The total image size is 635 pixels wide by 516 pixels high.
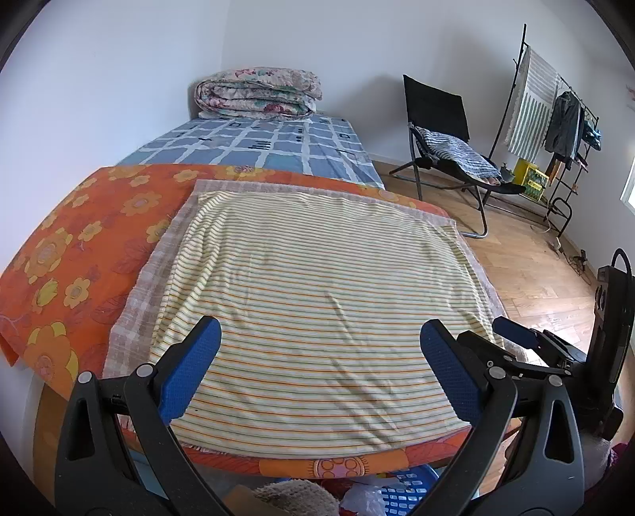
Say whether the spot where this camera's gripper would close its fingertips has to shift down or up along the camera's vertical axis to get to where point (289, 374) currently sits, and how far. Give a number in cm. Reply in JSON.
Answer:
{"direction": "down", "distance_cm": 10.2}

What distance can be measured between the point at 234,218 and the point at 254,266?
0.408 feet

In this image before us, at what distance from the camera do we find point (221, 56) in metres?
1.25

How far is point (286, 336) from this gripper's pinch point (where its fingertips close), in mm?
167

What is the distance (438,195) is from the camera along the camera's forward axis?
1564mm

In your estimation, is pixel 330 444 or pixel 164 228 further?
pixel 164 228

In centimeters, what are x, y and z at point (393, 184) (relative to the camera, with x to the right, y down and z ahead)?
(49.1, -43.3, 150.9)

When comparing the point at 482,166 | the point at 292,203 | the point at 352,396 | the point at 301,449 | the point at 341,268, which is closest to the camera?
the point at 301,449

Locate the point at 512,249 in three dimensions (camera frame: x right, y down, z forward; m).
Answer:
(1.252, -0.007, 1.216)

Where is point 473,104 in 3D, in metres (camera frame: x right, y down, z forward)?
(1.270, -1.193, 1.433)

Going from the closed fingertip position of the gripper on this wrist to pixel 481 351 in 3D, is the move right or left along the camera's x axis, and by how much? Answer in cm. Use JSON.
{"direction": "right", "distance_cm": 11.6}

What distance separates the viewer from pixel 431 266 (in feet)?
1.40

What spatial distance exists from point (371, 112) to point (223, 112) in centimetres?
105.3

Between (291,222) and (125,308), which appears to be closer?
(125,308)

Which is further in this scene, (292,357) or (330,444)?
(292,357)

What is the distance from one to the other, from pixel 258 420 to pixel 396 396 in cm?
15.8

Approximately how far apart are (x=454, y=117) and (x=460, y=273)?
153.8cm

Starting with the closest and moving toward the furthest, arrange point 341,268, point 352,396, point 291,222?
point 352,396 < point 341,268 < point 291,222

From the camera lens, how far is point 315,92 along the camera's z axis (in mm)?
1142

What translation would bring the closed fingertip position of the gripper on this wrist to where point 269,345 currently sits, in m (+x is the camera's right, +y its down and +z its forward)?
(-0.057, 0.075, 0.134)

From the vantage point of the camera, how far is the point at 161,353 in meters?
0.21

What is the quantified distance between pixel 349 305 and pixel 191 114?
1.44 meters

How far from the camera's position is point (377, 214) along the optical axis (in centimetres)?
52.5

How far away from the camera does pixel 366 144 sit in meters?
1.75

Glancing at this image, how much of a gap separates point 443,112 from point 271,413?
1861mm

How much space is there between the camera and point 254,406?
0.21m

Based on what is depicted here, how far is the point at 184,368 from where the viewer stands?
0.07m
